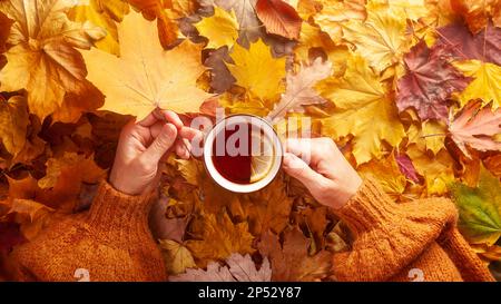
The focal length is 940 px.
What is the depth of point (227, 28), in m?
1.06
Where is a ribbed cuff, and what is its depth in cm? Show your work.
Position in the image: (119, 208)
Edges: (90, 208), (149, 208)
Span in pixels = 149 - 90 = 59 px
Physical span ≈ 6.6 cm
Depth = focal length × physical span / span in pixels = 940 × 6.6 / 59 = 105.2 cm
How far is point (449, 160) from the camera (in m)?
1.09
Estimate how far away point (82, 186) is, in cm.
107.4
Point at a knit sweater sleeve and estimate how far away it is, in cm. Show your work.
Position in the image: (400, 236)
Edges: (341, 218), (468, 245)
Span in pixels = √((468 - 341)² + (245 - 218)²) = 130 px
Physical span ≈ 14.6 cm
Depth = focal length × physical span / span in pixels = 940 × 14.6 / 130 = 105.6 cm
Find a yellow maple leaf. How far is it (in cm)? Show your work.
Position in the image: (146, 71)
Edges: (84, 56), (209, 95)
Span in pixels = √((209 - 84)² + (95 - 56)²) = 131 px
Physical span ≈ 14.4 cm
Depth = focal length × physical span / span in pixels = 940 × 14.4 / 131 = 103.3 cm
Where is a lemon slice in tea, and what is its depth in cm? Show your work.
Position in the image: (261, 157)
Edges: (258, 180), (263, 135)
Span in pixels = √((263 - 258)² + (180 - 135)²) = 45 px
Physical span ≈ 5.1 cm
Depth = focal length × physical span / span in pixels = 940 × 5.1 / 45 = 106.5 cm
